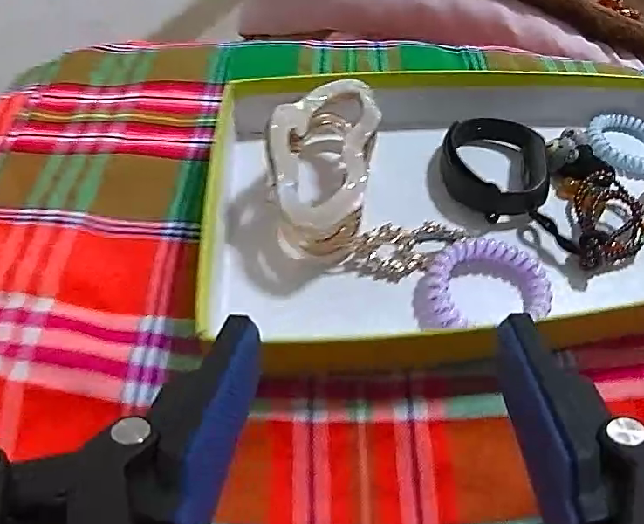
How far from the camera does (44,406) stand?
0.188 meters

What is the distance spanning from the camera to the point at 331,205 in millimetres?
210

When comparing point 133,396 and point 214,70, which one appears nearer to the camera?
point 133,396

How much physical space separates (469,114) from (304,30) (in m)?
0.279

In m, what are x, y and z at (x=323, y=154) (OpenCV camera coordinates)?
(0.000, -0.056, 0.276)

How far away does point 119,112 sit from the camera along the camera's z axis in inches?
11.78

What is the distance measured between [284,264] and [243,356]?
0.123m

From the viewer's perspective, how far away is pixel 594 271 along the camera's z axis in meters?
0.225

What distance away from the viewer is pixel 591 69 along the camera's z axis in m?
0.322

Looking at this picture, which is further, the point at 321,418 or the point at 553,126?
the point at 553,126

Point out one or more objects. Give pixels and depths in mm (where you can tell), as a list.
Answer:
- beaded bracelet [610,220]
- blue coil tie [632,146]
- gold chain [396,251]
- black band [492,168]
- yellow-rimmed white tray [304,307]: 220 mm
- purple coil tie [483,281]

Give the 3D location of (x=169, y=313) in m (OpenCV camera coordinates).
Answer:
(-0.064, 0.022, 0.220)

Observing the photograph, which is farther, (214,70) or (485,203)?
(214,70)

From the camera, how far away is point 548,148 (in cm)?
25.7

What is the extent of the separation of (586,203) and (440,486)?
15.4cm

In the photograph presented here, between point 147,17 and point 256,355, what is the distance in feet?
3.956

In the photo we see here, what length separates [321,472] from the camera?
18.0cm

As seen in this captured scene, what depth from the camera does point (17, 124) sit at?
0.292m
